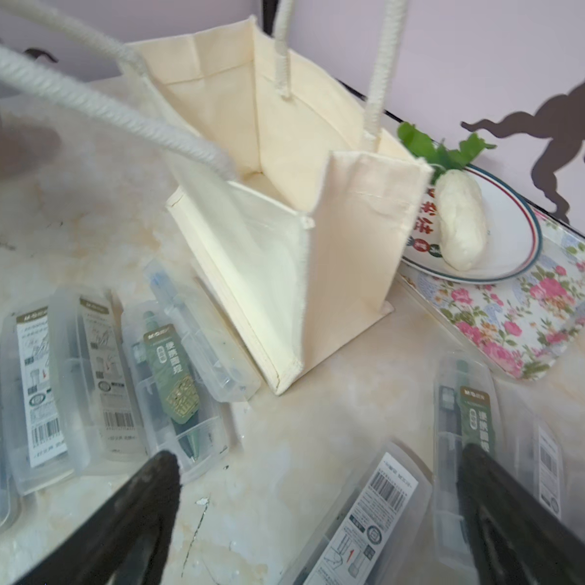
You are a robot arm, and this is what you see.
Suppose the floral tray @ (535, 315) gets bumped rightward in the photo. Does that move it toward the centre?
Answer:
no
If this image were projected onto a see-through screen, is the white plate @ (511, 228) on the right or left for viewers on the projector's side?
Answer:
right
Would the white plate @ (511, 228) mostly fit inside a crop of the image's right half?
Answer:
yes
